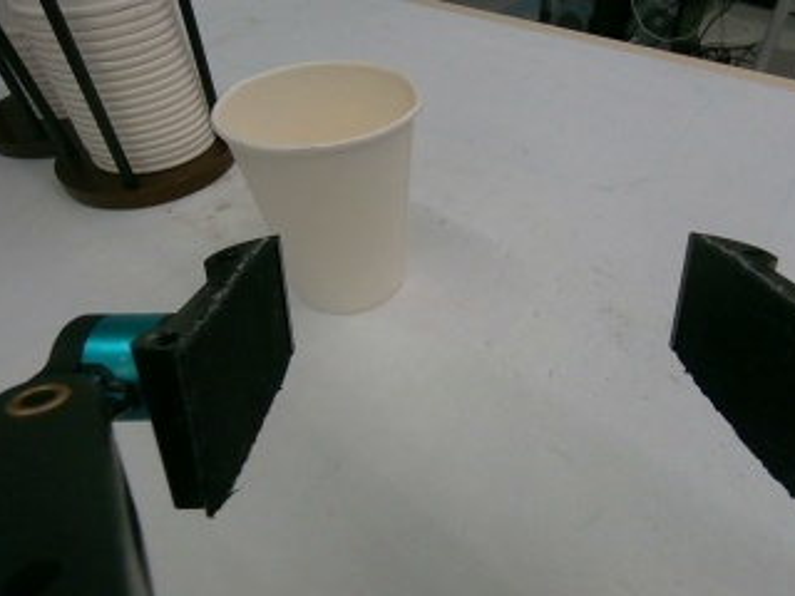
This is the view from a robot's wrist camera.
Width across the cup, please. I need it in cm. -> Side to side, the width of the cup is about 6.4 centimetres.
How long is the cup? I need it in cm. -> The maximum extent of the cup is roughly 10.3 centimetres.
